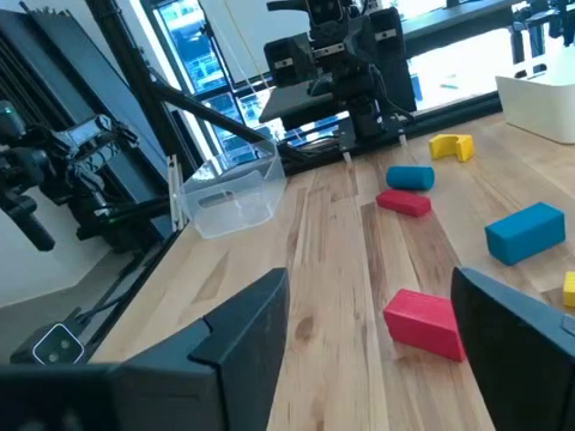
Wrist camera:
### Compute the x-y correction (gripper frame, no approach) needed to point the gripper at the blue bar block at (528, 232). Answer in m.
0.152 to the right / 0.074 down

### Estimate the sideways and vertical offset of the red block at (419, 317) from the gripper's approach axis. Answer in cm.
4.8 to the right / 11.1 down

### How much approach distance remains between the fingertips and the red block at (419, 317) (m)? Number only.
0.141

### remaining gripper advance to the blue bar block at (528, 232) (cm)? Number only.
21.0

